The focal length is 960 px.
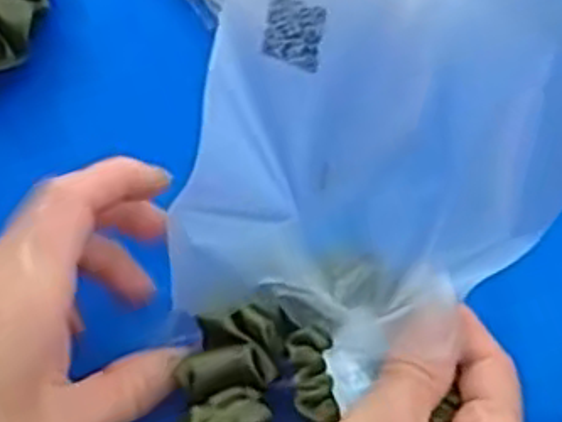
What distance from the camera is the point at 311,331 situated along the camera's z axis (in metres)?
0.296

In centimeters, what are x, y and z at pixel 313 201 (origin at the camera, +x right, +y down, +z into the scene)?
(1.0, -0.3, 31.1)

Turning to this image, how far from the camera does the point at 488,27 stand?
11.07 inches

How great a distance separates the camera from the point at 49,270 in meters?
0.295

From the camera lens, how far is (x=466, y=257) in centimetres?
31.8

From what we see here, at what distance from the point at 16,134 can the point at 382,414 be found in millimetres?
197

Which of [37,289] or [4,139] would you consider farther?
[4,139]

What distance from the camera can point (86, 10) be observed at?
42.0 cm

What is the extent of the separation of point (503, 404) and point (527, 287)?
7.7 centimetres

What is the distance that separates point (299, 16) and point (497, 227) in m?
0.094

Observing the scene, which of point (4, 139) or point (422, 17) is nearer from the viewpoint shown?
point (422, 17)

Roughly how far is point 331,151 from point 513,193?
0.060m

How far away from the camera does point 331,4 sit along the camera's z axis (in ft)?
0.934

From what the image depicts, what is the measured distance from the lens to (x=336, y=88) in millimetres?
298

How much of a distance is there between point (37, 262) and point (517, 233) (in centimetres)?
15.4

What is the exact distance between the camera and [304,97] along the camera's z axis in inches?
11.87

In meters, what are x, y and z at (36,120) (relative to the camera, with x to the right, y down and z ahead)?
(-0.099, -0.037, 0.392)

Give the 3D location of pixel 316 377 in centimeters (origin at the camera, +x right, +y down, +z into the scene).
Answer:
(1.1, 5.1, 29.3)

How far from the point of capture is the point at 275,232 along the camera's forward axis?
0.315 metres

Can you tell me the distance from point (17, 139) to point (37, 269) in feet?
0.359
